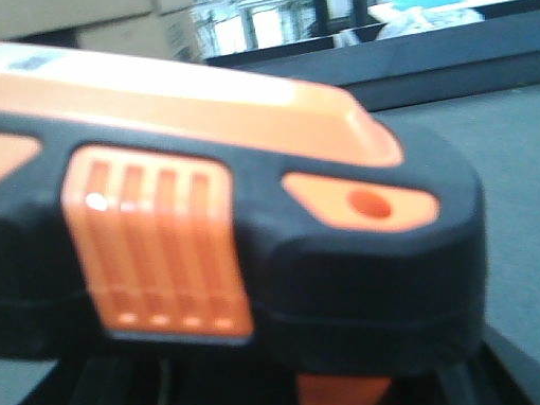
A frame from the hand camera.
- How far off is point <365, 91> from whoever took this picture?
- About 661 mm
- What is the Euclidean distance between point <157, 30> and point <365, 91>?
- About 284 mm
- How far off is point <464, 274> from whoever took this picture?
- About 63 mm
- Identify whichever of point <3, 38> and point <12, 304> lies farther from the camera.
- Point <3, 38>
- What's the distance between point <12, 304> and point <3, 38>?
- About 728 mm
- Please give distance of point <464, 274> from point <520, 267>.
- About 291 mm
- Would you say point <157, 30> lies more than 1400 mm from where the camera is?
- No
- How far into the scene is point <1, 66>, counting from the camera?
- About 78 mm
